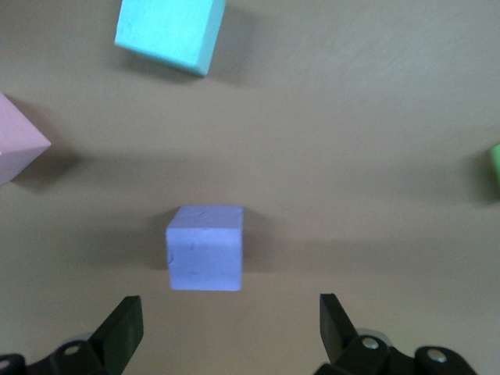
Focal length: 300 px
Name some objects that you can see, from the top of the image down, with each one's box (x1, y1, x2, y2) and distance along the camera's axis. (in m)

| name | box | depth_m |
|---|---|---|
| cyan block | [115, 0, 225, 76] | 0.197 |
| pink block | [0, 93, 51, 184] | 0.249 |
| cyan block | [166, 205, 243, 291] | 0.235 |

